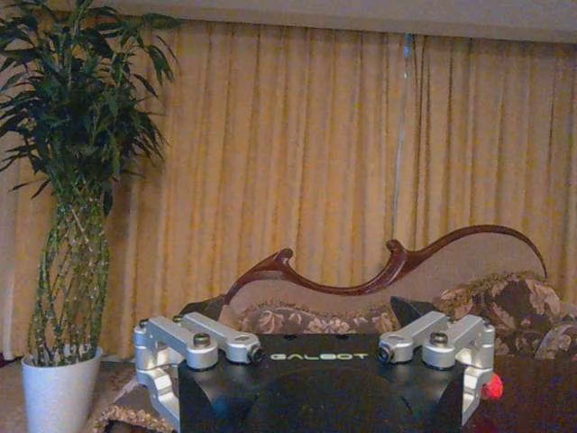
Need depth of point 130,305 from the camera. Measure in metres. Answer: Depth: 2.30 metres.
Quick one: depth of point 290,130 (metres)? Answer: I'd estimate 2.33 metres.
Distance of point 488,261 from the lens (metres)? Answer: 1.75 metres or so.
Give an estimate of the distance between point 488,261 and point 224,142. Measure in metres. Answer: 1.69 metres or so.
